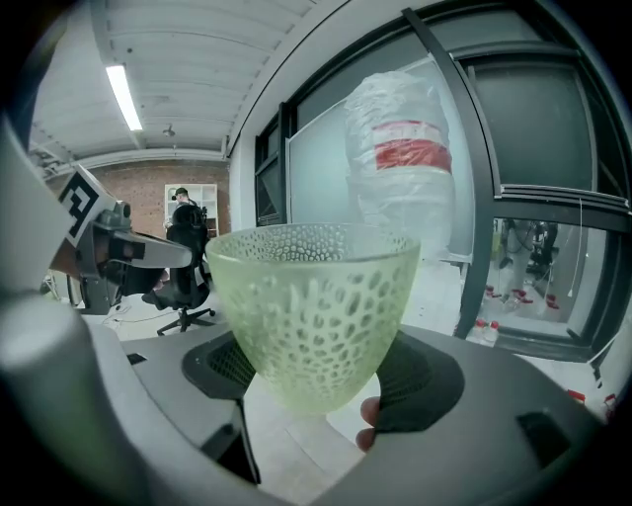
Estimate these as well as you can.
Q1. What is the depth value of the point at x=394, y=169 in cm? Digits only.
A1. 24

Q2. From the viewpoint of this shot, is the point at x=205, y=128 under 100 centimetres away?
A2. Nope.

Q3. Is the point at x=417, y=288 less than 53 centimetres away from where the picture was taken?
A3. Yep.

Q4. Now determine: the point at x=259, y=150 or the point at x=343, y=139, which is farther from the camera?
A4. point at x=259, y=150

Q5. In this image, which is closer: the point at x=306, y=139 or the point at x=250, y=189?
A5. point at x=306, y=139

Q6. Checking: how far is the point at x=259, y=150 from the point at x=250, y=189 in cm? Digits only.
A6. 73

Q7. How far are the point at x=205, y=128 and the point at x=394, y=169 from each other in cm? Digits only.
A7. 351

